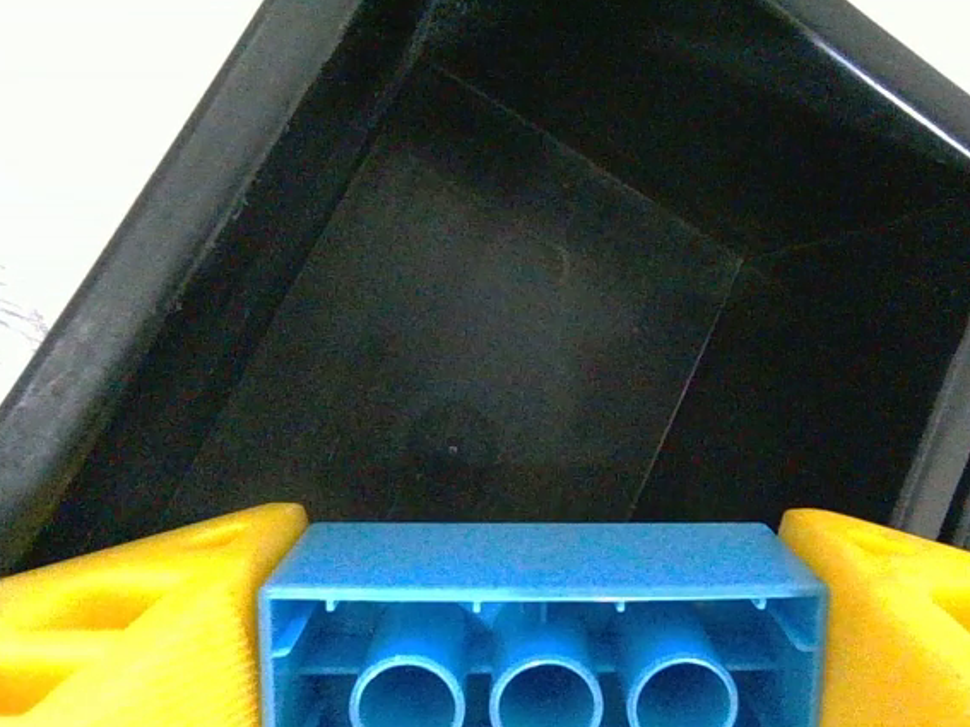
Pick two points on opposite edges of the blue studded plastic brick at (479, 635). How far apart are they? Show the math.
Physical size ≈ 6.4 cm
Opposite edges: (259, 635), (825, 635)
Apparent size = 825 - 259 = 566 px
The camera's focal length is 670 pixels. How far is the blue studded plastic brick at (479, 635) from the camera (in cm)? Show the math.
Distance from the camera = focal length · physical size / apparent size = 670 · 6.4 / 566 = 7.6 cm
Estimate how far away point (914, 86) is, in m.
0.11
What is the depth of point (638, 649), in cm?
7.5
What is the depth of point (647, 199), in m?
0.17
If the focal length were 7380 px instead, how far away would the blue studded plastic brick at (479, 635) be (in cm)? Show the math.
Distance from the camera = focal length · physical size / apparent size = 7380 · 6.4 / 566 = 83.4 cm
